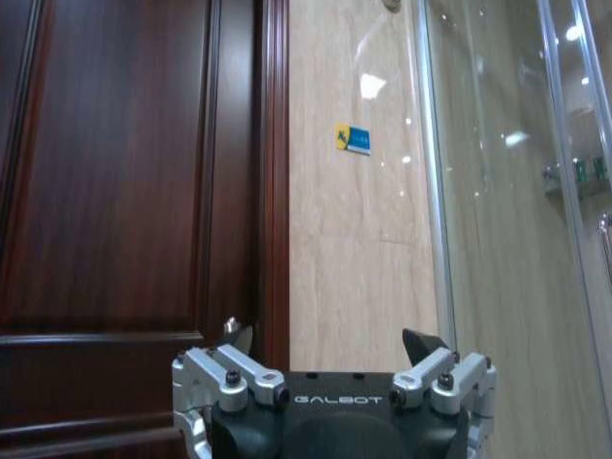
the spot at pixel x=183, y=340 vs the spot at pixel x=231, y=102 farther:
spot at pixel x=231, y=102
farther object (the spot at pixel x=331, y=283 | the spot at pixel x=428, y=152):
spot at pixel x=428, y=152
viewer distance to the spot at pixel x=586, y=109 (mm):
682
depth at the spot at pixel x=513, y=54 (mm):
848
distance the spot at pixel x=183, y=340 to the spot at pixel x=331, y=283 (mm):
390
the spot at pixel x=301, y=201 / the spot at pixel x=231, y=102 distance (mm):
317
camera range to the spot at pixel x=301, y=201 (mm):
868
